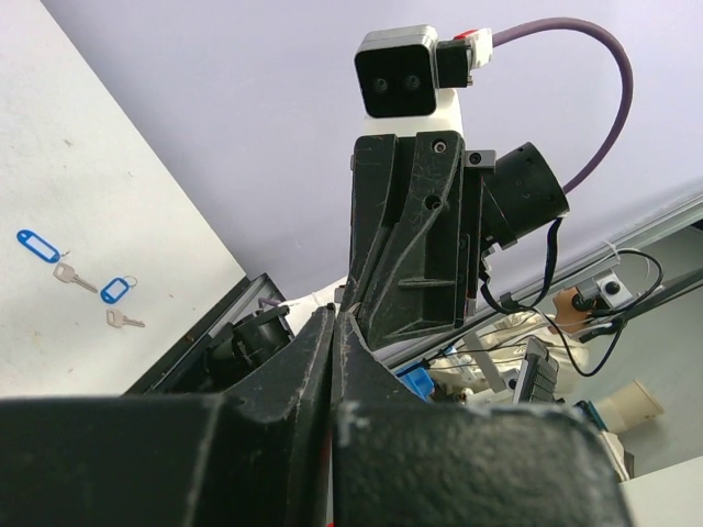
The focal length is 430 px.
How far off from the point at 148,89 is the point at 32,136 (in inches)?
11.53

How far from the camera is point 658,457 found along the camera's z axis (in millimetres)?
2443

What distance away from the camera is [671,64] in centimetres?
65.9

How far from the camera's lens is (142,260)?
62.1 cm

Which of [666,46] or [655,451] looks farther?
[655,451]

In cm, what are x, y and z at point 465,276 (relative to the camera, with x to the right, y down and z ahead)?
(6.0, 0.4, 22.5)

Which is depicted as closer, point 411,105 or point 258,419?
point 258,419

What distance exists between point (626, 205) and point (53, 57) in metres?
0.979

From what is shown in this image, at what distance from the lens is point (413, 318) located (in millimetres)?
211

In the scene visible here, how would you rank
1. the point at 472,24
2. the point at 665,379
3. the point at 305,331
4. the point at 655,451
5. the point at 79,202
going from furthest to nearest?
the point at 665,379, the point at 655,451, the point at 472,24, the point at 79,202, the point at 305,331

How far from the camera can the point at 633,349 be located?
123.74 inches

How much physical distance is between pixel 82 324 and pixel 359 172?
0.420 m

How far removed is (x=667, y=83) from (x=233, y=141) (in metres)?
0.733

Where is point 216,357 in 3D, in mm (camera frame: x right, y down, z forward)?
(-184, 124, 602)

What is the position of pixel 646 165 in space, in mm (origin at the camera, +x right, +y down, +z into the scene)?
(497, -173, 714)

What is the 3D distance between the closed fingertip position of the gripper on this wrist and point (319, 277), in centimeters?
73.8

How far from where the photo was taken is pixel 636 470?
2.434 m

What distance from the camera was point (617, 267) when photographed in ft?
2.505

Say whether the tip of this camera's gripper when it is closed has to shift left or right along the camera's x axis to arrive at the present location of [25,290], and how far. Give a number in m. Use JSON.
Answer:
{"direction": "left", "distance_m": 0.335}

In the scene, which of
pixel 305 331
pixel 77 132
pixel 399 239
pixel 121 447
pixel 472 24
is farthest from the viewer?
pixel 472 24

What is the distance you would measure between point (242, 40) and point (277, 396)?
0.816 meters

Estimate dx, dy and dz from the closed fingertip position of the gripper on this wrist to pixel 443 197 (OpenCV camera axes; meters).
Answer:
(0.049, -0.051, 0.054)

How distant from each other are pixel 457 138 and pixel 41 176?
0.554m

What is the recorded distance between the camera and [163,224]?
0.702 metres

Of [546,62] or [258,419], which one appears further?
[546,62]

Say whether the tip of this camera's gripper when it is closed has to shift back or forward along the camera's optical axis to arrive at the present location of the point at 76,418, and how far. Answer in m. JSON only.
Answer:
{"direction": "back", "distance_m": 0.116}

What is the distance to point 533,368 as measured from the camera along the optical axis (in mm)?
707
